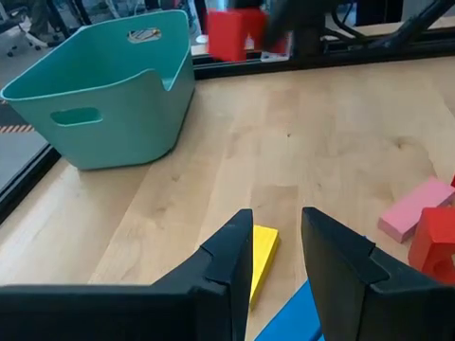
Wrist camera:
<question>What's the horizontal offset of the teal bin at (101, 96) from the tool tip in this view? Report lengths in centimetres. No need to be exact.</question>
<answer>left: 16</answer>
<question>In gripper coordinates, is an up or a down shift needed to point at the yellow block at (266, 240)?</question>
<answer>down</answer>
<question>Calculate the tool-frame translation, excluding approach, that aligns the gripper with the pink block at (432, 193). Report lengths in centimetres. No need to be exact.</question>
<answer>right: 16; down: 6</answer>
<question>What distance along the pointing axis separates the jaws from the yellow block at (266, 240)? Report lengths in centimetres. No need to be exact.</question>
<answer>14</answer>
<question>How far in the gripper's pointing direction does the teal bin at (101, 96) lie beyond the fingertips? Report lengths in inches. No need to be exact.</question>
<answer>9</answer>
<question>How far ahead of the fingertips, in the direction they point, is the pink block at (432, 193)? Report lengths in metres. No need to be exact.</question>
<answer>0.16</answer>
